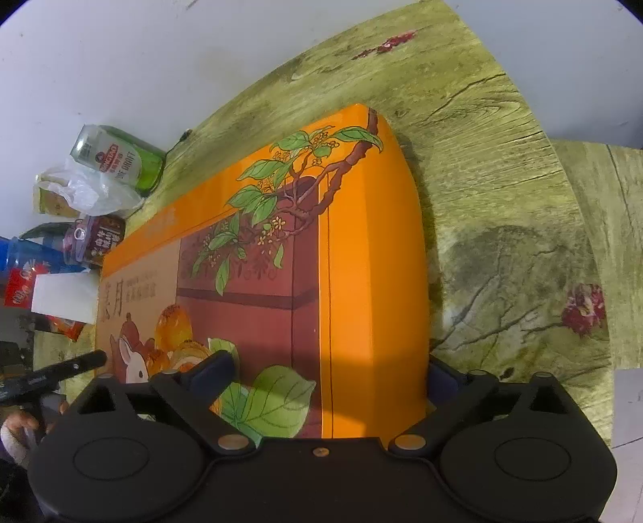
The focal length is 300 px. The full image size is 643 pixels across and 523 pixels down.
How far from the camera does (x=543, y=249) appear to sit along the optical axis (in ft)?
0.41

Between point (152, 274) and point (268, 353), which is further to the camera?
point (152, 274)

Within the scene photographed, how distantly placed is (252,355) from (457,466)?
0.12 m

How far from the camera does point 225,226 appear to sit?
0.18m

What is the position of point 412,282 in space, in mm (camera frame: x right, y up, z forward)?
(38, 0, 125)

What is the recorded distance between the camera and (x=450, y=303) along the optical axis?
15.1 cm

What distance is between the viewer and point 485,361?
5.26 inches

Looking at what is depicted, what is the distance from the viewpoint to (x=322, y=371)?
11.7cm

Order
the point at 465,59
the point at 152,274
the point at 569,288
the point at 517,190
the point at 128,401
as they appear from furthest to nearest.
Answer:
the point at 152,274 > the point at 465,59 > the point at 517,190 > the point at 569,288 > the point at 128,401

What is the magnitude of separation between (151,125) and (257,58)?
203 millimetres

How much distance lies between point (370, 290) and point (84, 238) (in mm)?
525

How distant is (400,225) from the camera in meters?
0.13

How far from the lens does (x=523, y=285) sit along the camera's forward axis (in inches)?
5.12

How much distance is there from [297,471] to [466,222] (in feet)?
0.50

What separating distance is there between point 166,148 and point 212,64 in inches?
7.50

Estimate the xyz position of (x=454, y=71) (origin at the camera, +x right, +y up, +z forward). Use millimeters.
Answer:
(101, 163, 173)

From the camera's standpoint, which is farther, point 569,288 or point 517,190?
point 517,190

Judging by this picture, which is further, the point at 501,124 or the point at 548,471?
the point at 501,124

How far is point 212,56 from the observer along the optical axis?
10.77 inches

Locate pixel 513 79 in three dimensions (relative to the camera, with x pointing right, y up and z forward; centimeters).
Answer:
(27.0, 28.8, 28.9)

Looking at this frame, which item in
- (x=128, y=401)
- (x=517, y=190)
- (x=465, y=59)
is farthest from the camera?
(x=465, y=59)

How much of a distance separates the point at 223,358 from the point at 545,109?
0.55m

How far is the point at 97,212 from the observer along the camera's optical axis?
1.289 ft
